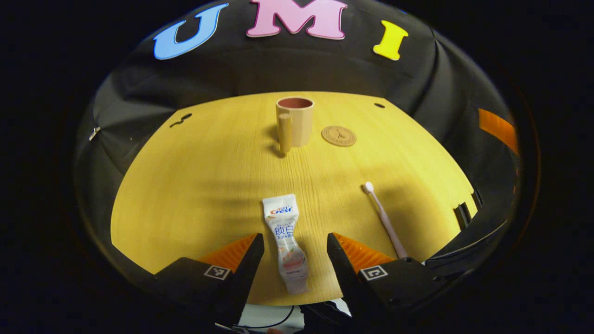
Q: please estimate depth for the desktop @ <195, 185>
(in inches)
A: 10 in.
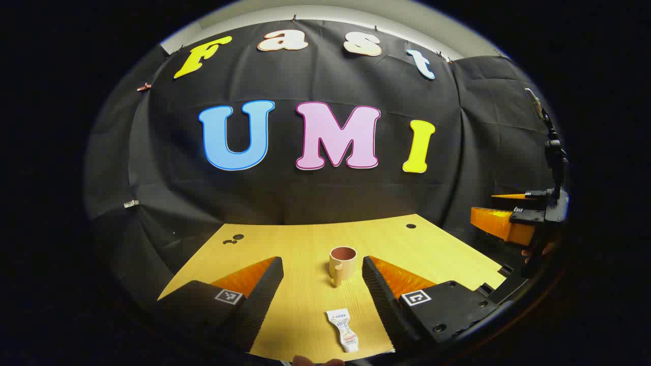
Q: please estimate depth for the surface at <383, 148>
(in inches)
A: 26 in.
